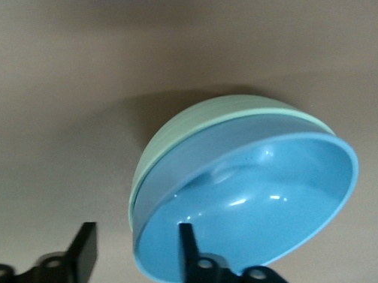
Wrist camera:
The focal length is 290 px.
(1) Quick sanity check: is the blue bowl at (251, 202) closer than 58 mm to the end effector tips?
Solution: no
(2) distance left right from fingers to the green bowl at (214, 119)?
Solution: right by 4.1 cm
